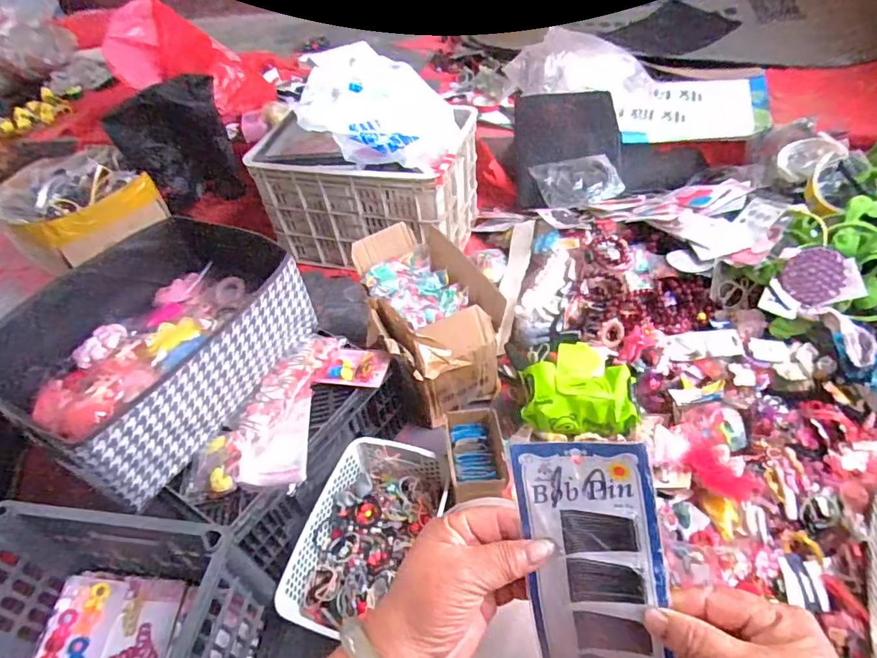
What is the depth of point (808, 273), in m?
0.935
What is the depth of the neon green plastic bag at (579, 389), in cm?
95.6
